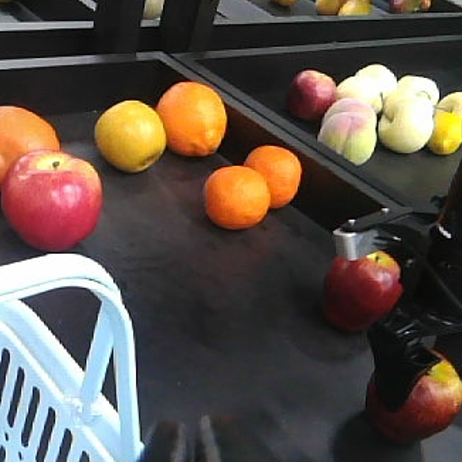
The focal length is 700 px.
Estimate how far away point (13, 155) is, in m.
0.698
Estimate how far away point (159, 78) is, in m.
0.995
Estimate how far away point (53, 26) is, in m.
0.975
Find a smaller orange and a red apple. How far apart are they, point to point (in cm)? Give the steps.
Smaller orange: at (235, 193), depth ≈ 76.2 cm
Red apple: at (50, 187), depth ≈ 63.5 cm
Gap across the image ≈ 17.7 cm
Depth gap = 76.2 - 63.5 = 12.7 cm
Straight-line distance = sqrt(gap across the image^2 + depth gap^2) = sqrt(17.7^2 + 12.7^2) = 21.8 cm
